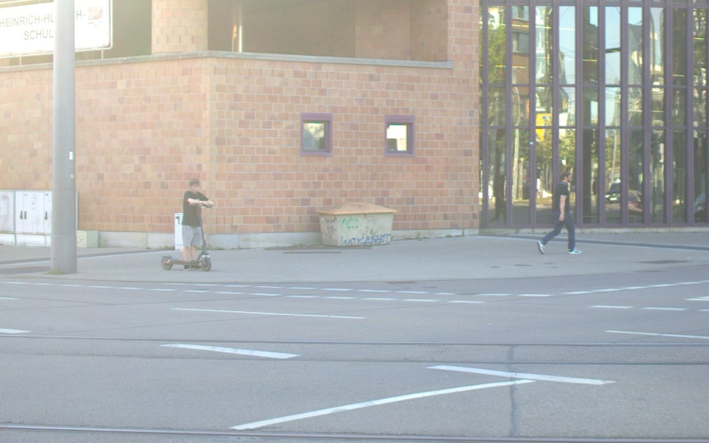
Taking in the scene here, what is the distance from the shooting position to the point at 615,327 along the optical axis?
51.7ft

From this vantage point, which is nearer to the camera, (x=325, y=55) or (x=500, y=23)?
(x=325, y=55)

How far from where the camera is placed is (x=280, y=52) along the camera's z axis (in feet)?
144

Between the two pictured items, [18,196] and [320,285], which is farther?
[18,196]

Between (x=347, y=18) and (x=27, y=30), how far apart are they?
8371 millimetres

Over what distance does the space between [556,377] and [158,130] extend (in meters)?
25.7

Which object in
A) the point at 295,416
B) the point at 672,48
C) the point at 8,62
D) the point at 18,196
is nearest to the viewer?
the point at 295,416

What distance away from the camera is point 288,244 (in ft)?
117

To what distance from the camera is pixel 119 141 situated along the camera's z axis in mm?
37210

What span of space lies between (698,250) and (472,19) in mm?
9085

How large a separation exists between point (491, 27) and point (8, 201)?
43.0 ft

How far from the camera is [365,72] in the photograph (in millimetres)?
36952

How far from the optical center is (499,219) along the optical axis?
39.7m

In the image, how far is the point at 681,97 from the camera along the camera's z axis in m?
40.0

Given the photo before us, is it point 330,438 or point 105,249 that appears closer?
point 330,438

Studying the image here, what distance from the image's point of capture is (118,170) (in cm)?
3727

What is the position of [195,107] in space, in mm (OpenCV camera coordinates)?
(-3660, -2613, 35467)

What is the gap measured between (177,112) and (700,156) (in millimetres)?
14013

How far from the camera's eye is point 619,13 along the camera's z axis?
131 feet

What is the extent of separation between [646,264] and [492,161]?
33.8ft

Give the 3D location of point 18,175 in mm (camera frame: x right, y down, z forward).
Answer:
(-8706, -1187, 39776)

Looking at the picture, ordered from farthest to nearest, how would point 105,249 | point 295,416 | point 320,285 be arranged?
point 105,249 > point 320,285 > point 295,416

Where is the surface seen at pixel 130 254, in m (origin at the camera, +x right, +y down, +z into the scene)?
(-4.80, 0.70, 32.86)
